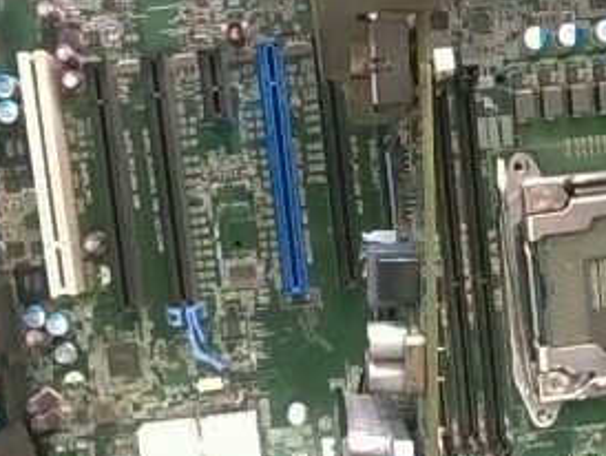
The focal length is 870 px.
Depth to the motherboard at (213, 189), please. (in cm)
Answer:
33.1
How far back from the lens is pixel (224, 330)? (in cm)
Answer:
33.1
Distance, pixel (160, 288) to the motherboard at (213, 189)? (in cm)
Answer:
4.3
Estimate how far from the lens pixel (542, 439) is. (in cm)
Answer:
33.1
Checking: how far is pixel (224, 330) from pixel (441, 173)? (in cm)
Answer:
10.1
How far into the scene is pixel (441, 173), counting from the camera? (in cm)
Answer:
32.7
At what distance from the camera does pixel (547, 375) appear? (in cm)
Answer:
32.6
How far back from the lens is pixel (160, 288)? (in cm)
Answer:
33.1
